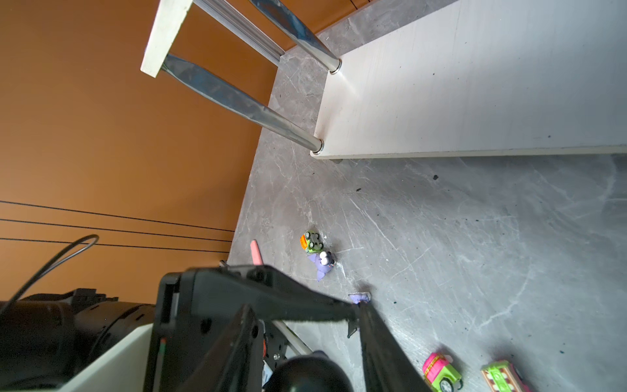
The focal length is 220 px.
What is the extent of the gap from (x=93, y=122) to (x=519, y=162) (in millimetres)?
829

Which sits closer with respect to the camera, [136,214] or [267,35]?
[136,214]

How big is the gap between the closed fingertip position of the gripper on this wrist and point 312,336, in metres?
0.392

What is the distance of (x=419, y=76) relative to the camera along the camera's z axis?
308 millimetres

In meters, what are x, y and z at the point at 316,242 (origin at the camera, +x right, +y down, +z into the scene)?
(0.020, 0.102, 0.450)

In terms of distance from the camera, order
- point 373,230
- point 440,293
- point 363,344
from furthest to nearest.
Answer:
point 373,230 > point 440,293 > point 363,344

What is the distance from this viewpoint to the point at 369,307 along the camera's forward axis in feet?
0.291

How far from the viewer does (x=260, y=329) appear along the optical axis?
5.22 inches

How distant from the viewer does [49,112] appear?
489 millimetres

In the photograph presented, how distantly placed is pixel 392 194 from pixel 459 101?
15.5 cm

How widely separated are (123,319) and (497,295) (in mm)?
358

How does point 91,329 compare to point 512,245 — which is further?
point 512,245

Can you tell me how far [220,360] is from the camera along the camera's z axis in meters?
0.064

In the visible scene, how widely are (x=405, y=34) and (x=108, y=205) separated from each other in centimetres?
75.7

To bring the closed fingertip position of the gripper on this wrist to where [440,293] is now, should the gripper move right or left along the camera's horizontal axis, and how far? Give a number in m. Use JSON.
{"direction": "right", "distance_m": 0.178}

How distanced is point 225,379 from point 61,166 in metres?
0.718

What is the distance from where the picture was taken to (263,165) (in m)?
0.703

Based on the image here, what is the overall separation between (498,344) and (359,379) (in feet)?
0.657

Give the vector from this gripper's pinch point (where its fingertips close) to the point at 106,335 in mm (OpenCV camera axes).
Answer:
(-127, 37, 47)

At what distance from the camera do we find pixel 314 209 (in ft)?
1.619

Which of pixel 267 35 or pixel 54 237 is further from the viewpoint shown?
pixel 267 35

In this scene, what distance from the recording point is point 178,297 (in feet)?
0.377

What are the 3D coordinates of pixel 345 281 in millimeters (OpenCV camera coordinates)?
(71, 156, 396)

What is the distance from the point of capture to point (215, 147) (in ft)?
2.343

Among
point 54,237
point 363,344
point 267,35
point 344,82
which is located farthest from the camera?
point 267,35

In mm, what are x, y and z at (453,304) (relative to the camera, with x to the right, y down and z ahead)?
(186, 136, 277)

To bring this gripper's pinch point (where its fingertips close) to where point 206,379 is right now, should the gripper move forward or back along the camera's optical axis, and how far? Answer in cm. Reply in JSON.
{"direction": "back", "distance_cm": 3.5}
